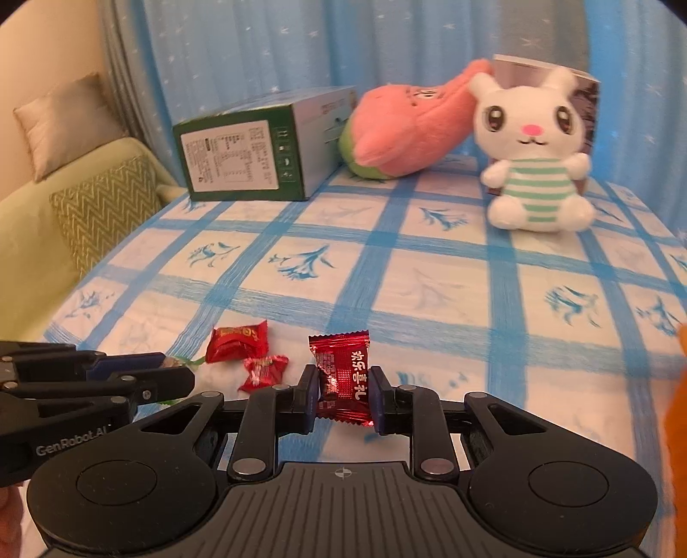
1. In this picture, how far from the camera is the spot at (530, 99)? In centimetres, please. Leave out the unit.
23.9
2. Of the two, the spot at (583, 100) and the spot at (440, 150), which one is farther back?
spot at (440, 150)
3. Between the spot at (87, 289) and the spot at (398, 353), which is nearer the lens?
spot at (398, 353)
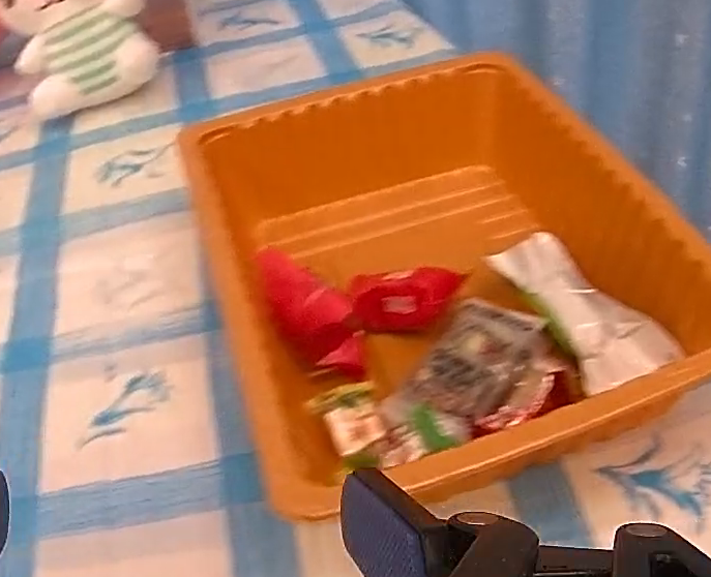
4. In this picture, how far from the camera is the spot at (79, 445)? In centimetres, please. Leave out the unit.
36.7
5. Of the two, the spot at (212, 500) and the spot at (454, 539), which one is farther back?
spot at (212, 500)
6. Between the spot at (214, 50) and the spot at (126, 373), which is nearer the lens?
spot at (126, 373)
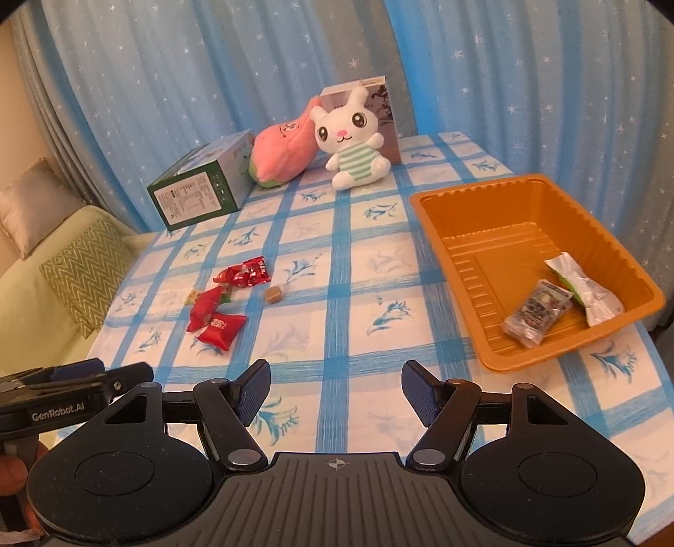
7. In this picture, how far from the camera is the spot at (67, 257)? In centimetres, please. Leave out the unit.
95.0
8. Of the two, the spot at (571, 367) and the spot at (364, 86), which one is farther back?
spot at (364, 86)
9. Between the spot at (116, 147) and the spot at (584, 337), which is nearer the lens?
spot at (584, 337)
